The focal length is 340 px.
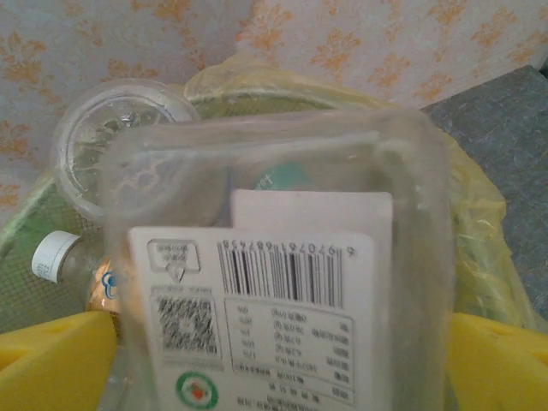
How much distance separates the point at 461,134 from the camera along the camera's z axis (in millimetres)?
474

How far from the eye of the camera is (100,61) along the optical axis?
30.3cm

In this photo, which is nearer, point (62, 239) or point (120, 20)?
point (62, 239)

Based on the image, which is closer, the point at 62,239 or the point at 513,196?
the point at 62,239

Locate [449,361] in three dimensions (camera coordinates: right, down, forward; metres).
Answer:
(0.047, 0.043, 0.090)

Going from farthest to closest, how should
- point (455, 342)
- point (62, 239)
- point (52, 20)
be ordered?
point (52, 20)
point (62, 239)
point (455, 342)

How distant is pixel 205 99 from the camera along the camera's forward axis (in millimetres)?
206

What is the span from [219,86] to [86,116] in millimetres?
87

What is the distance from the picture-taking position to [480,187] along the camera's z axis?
137 millimetres

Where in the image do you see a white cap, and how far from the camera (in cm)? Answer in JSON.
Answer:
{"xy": [53, 254], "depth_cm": 19.0}

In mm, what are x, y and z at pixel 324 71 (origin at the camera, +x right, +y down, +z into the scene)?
(55, -155, 395)

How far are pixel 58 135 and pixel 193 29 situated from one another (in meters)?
0.22

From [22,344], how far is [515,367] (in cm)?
10.2

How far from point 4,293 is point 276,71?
19.4 centimetres

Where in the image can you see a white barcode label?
[281, 278]

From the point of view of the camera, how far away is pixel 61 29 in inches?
10.72

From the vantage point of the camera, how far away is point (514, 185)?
42.6 centimetres

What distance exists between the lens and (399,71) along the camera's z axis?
0.43 meters

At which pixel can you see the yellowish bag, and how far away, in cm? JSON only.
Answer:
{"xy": [479, 223], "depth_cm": 13.4}

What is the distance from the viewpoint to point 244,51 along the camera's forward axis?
34.3cm
